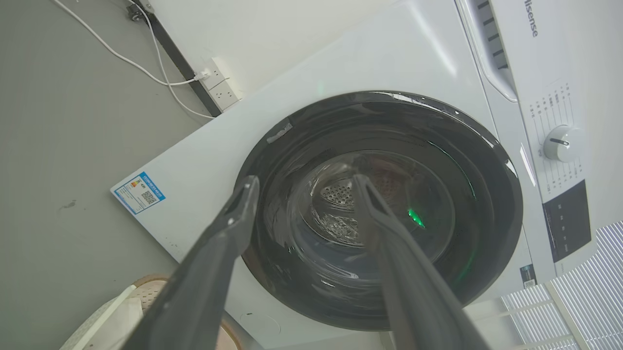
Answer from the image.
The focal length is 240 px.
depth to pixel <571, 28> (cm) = 32.2
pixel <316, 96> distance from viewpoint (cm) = 38.5
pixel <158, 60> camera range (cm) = 88.4
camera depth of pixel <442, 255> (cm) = 45.8
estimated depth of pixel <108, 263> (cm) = 47.3
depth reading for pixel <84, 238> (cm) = 45.6
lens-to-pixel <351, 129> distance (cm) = 37.9
